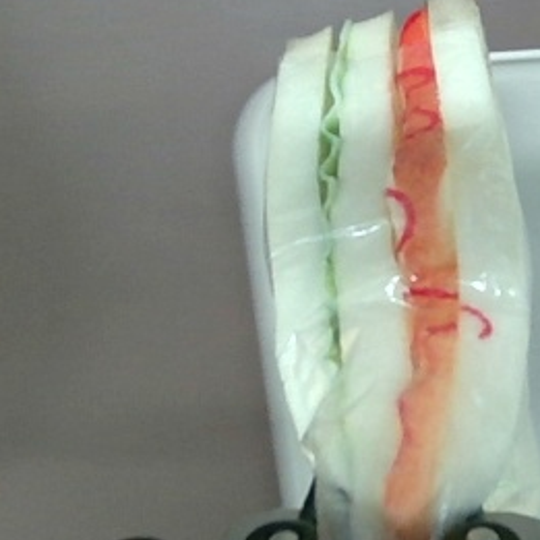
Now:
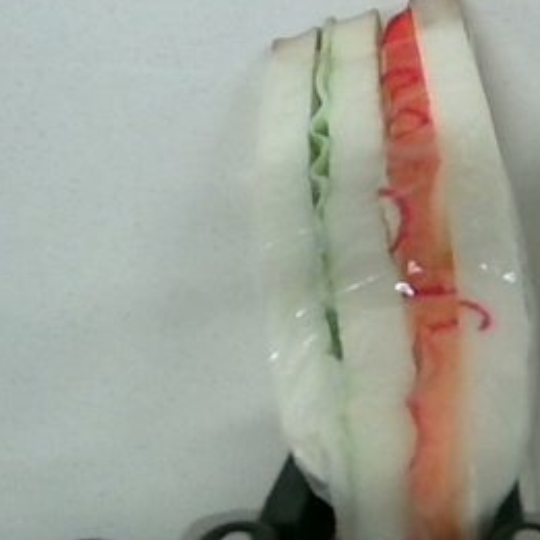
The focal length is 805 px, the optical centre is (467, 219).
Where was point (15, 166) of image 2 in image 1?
hidden
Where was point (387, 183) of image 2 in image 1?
moved
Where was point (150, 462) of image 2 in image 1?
out of view
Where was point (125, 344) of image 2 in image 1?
out of view
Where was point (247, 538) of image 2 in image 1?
on the gripper
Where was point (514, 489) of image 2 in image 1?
on the gripper
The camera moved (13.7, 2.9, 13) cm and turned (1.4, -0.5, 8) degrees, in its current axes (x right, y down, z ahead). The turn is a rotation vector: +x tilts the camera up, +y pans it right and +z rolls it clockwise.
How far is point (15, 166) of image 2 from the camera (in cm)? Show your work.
Match in image 1: hidden, so can't triangulate
Depth by eye ≈ 19.9 cm
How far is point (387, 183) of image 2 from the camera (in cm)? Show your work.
Match in image 1: it moved, so can't triangulate
Depth by eye ≈ 14.9 cm
